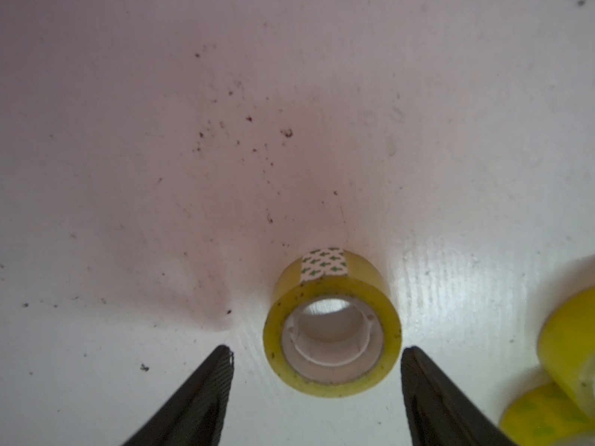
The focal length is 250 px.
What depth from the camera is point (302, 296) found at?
0.269ft

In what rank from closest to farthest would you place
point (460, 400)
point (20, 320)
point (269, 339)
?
point (460, 400), point (269, 339), point (20, 320)

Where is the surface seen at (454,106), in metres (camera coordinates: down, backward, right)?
(-0.034, -0.074, 0.049)

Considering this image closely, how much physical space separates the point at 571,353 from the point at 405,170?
0.300ft

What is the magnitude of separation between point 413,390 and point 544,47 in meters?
0.11

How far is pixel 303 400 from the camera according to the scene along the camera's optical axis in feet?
0.39

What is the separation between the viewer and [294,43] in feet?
0.24

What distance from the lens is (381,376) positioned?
9.0cm

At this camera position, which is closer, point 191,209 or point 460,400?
point 460,400

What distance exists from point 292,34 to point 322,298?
76 mm

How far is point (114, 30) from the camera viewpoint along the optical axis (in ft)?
0.25

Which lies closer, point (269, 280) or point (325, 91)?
point (325, 91)

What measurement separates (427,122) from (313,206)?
4.5 cm

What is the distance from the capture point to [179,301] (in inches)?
4.17

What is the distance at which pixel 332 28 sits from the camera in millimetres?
71

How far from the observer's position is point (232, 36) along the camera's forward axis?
0.244 ft

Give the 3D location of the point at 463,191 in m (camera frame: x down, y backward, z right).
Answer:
(-0.010, -0.082, 0.057)
